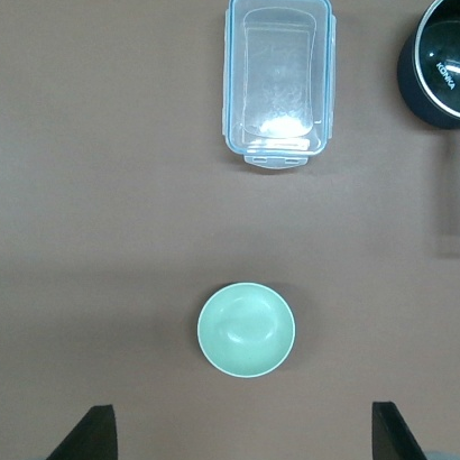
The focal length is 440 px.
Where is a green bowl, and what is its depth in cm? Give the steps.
Position in the image: (246, 323)
Endpoints: (198, 330), (294, 330)
Size in pixels = 294 − 198 = 96 px
Physical size ≈ 13.7 cm
Depth = focal length × physical size ÷ size in pixels = 440 × 13.7 ÷ 96 = 62.8 cm
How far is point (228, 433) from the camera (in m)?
0.658
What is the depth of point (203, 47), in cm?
60.3
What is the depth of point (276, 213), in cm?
62.8
